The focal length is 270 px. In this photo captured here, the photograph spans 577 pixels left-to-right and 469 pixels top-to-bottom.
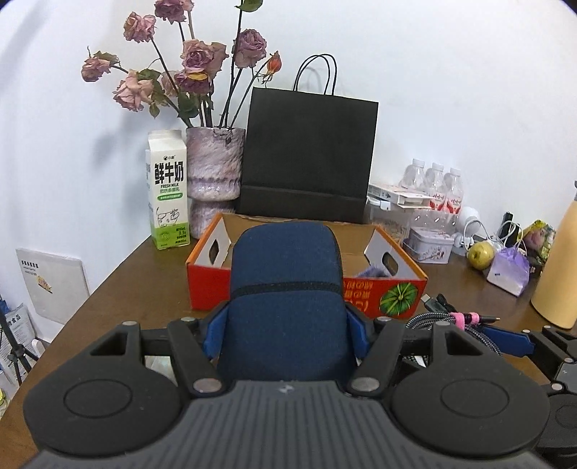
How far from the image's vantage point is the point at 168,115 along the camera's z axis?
556 millimetres

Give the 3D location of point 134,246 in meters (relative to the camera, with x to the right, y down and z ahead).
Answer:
(-0.433, 0.015, 0.677)

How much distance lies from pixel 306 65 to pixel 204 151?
0.309 metres

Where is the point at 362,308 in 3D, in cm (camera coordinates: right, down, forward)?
(10.2, 9.2, 34.7)

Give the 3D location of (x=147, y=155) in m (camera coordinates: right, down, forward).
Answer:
(-0.261, -0.159, 0.439)

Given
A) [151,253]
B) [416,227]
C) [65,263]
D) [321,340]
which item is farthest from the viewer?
[65,263]

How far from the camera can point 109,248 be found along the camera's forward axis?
676mm

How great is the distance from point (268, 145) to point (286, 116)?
2.61 inches

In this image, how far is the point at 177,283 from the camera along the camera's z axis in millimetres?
395

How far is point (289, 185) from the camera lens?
0.521 m

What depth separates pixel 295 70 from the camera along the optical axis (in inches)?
20.83

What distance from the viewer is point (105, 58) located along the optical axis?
34.0cm

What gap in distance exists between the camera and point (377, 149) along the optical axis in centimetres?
60.3

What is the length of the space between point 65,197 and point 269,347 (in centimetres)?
85.3

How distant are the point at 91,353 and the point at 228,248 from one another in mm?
469

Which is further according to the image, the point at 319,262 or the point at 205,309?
the point at 205,309

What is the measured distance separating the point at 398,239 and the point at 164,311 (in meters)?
0.489

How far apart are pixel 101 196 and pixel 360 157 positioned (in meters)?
0.673

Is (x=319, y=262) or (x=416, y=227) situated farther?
(x=416, y=227)

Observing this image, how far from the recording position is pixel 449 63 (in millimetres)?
504

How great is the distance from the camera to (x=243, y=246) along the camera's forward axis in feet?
0.550

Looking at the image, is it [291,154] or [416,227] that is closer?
[291,154]

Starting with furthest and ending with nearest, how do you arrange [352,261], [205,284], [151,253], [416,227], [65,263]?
[65,263], [416,227], [352,261], [151,253], [205,284]
